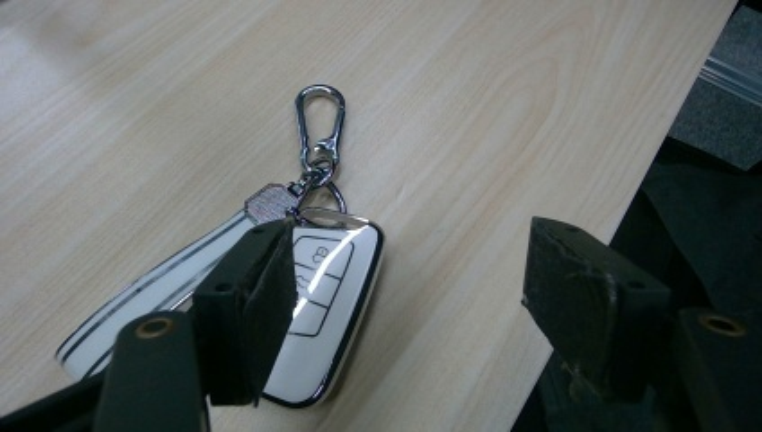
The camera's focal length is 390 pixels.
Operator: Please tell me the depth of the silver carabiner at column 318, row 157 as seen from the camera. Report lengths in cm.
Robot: 16.4 cm
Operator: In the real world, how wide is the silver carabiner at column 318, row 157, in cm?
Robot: 1.7 cm
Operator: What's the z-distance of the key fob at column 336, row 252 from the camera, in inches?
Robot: 5.4 in
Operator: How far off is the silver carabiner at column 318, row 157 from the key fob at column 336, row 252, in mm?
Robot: 48 mm
